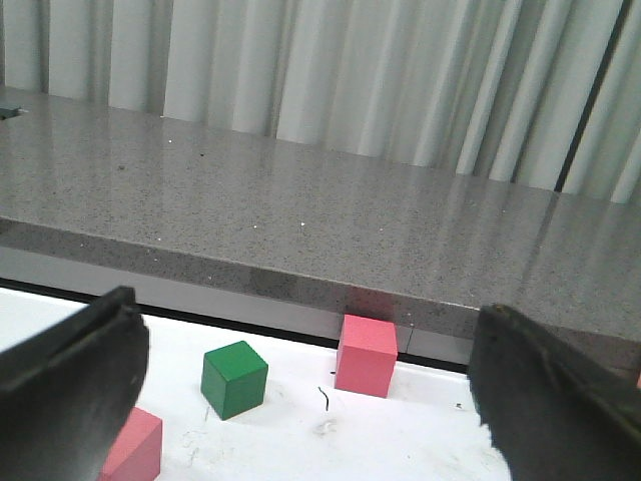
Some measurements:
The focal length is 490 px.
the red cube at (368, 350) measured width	62 millimeters
